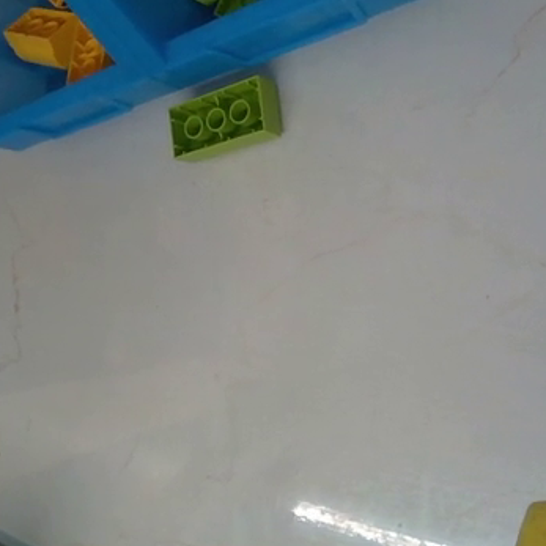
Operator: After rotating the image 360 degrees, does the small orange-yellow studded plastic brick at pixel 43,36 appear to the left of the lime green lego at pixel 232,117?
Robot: Yes.
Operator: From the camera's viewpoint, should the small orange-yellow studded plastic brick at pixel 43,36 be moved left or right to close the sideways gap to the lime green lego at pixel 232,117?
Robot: Right.
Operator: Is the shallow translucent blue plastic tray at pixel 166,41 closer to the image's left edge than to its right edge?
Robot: Yes.
